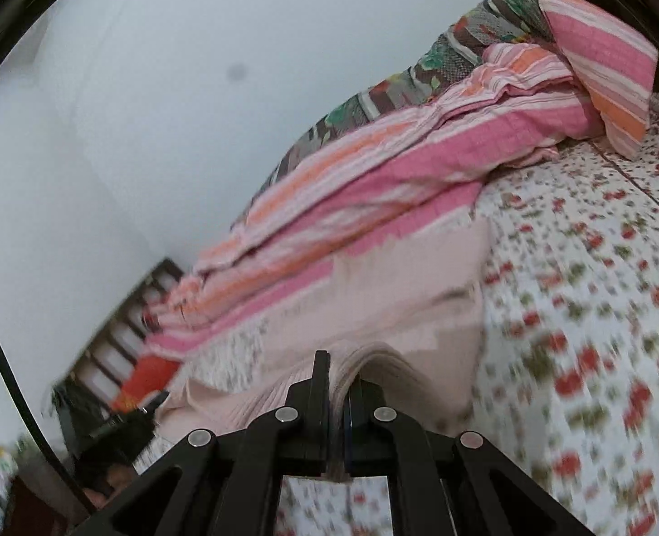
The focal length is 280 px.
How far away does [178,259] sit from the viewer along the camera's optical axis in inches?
51.01

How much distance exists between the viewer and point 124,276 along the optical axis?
44.04 inches

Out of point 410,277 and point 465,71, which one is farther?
point 465,71

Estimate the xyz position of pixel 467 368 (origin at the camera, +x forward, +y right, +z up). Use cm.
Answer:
(20.3, 11.6, -8.2)

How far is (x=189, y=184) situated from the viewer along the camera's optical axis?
3.256ft

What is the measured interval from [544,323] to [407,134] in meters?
0.41

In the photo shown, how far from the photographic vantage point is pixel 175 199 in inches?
41.76

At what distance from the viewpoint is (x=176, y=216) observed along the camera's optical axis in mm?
1119

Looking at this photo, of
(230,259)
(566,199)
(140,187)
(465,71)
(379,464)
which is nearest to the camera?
(379,464)

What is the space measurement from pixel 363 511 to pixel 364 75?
0.82 m

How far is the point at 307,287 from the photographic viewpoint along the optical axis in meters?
0.62

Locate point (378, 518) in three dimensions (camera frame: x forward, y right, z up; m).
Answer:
(0.156, 0.039, -0.202)

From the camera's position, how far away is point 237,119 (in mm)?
779

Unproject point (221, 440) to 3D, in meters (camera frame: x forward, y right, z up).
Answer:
(0.066, -0.032, -0.050)

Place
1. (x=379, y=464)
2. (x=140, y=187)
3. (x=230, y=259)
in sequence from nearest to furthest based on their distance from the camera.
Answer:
(x=379, y=464) → (x=230, y=259) → (x=140, y=187)

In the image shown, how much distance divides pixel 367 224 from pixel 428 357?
1.199 ft

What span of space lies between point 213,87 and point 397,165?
0.70m

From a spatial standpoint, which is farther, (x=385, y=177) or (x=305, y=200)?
(x=305, y=200)

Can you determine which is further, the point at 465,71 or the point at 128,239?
the point at 128,239

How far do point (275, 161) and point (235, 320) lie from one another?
0.50 meters

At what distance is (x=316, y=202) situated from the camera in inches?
22.29

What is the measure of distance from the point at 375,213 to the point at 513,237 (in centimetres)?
28.6

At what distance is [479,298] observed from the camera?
25.4cm
